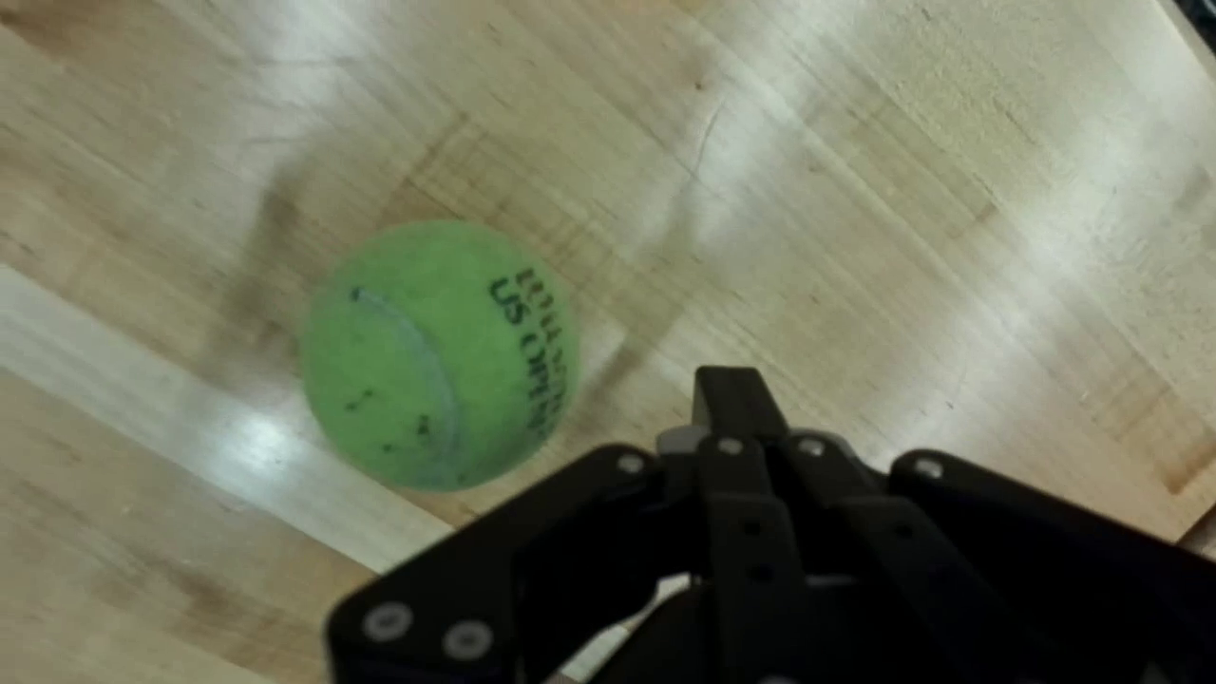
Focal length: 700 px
Give me the width of the yellow-green tennis ball, please. In inches, please. Leave out the unit. -> 2.4
What is the depth value of the yellow-green tennis ball? In inches, please. Leave out the unit. -> 5.6
